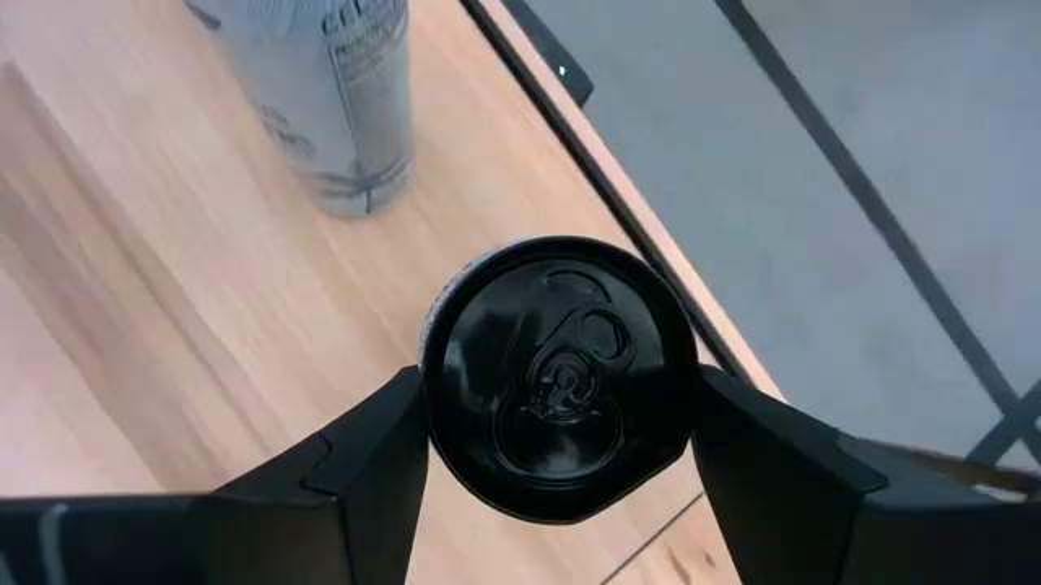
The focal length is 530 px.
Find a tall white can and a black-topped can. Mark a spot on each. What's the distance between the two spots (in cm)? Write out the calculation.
Tall white can: at (316, 51), depth ≈ 12.8 cm
Black-topped can: at (558, 351), depth ≈ 10.2 cm
Offset across the image ≈ 9.1 cm
Depth offset = 12.8 − 10.2 = 2.6 cm
Straight-line distance = √(offset across the image² + depth offset²) = √(9.1² + 2.6²) = 9.5 cm
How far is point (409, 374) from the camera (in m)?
0.100
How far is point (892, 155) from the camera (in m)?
1.468
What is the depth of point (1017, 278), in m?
1.522
